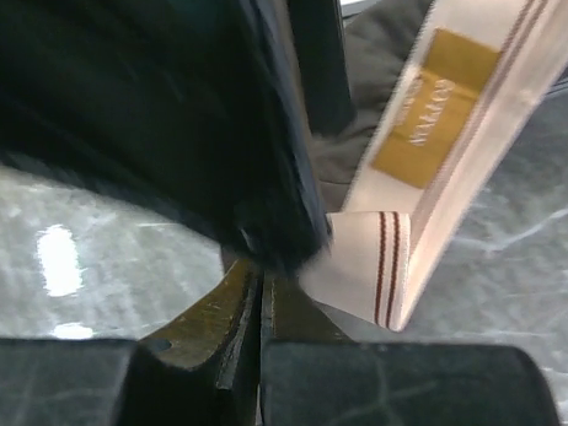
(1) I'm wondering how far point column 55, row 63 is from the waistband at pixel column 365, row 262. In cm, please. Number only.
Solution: 9.4
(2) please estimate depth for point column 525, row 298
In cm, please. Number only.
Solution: 37.0
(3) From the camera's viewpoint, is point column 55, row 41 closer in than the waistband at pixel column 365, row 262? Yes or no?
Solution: Yes
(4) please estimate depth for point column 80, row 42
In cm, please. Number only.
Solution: 6.3
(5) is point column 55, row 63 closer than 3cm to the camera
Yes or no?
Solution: No
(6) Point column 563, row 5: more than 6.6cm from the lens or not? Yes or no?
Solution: Yes
